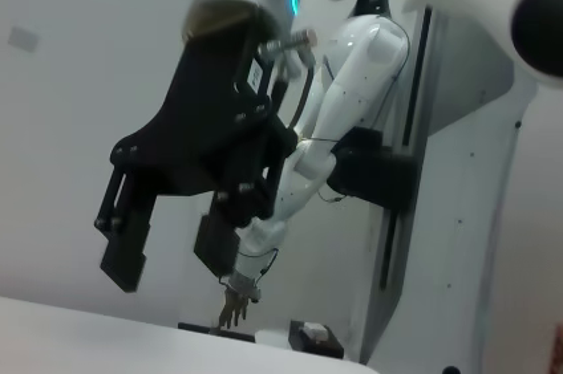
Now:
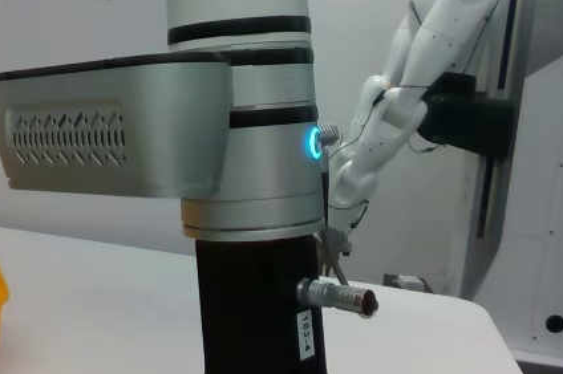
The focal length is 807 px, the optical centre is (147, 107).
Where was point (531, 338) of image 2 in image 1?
out of view
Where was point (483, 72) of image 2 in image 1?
[390, 128]
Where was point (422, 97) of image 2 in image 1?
[332, 150]
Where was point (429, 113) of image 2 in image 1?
[337, 165]
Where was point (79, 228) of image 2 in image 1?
out of view
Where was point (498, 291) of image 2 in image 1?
[398, 341]
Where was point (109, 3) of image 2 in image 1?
[29, 57]
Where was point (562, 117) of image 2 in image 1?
[461, 175]
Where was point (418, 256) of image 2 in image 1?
[325, 303]
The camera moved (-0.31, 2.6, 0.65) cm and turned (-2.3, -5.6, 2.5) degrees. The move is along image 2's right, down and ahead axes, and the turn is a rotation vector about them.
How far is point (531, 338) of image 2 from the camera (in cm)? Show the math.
In image 1: out of view, so can't triangulate
Estimated depth ~ 196.4 cm
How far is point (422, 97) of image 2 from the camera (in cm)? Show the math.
In image 1: (332, 150)
Lens distortion: small
Without the rotation = (332, 150) rotated by (2.3, 5.6, -2.5) degrees = (418, 108)
Parallax in y = 108 - 97 = 11 px
Pixels from centre = 108 - 107 = 1 px
Depth = (focal length * move down - pixels from centre * move ahead) / parallax = (807 * 2.6 - 1 * 0.65) / 11 = (2098.2 - 0.65) / 11 = 2097.55 / 11 = 190.7 cm
